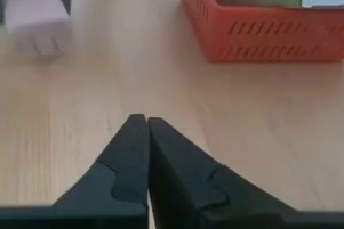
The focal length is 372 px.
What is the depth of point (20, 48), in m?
0.255
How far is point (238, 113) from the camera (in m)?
0.246
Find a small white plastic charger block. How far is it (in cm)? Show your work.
Position in the image: (35, 21)
Opposite edges: (4, 22), (68, 19)
Size in the image = √((68 − 4)² + (22 − 19)²) = 64 px
Actual size ≈ 4.2 cm
Depth = focal length × actual size / size in the image = 372 × 4.2 / 64 = 24.4 cm
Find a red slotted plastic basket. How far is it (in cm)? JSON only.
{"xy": [283, 29], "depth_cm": 25.4}
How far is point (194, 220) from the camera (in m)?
0.063
